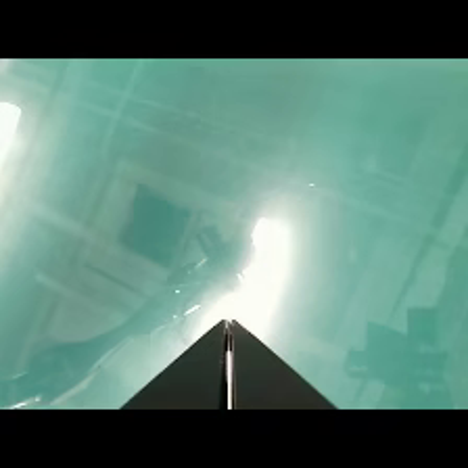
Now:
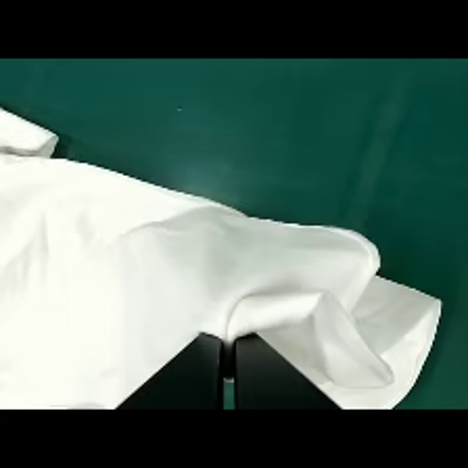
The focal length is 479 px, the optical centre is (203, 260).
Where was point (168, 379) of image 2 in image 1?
on the gripper
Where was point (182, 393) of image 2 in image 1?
on the gripper
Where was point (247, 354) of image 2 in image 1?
on the gripper
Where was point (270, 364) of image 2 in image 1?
on the gripper
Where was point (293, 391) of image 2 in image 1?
on the gripper
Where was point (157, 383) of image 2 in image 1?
on the gripper
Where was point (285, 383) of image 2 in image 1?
on the gripper
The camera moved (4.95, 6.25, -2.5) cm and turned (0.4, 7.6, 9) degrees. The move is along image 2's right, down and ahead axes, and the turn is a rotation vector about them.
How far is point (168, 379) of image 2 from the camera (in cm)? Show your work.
Match in image 1: it moves with the camera, so can't triangulate
Depth by eye ≈ 11.9 cm
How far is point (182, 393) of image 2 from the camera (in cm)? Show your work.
Match in image 1: it moves with the camera, so can't triangulate
Depth by eye ≈ 11.1 cm
